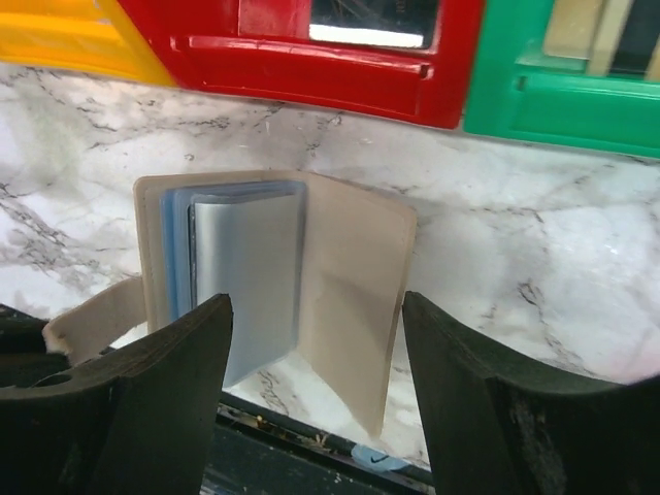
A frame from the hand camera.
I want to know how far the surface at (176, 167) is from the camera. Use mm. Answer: 227 mm
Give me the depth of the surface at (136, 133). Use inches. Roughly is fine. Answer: 9 in
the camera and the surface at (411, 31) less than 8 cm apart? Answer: no
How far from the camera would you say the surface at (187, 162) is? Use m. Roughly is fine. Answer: 0.22 m
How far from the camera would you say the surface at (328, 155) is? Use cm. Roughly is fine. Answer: 20 cm
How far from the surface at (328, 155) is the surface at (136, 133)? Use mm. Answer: 116 mm
